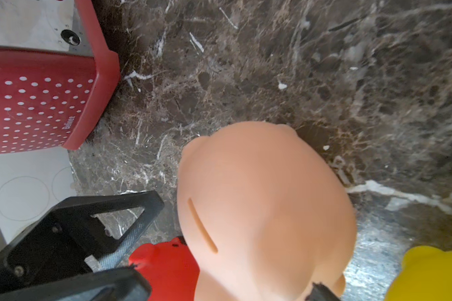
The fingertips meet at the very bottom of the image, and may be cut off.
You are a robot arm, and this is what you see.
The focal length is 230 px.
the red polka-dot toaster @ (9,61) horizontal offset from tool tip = 21.2cm left
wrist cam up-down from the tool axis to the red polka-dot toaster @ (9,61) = 7.5cm up
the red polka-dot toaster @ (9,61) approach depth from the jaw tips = 19.1cm
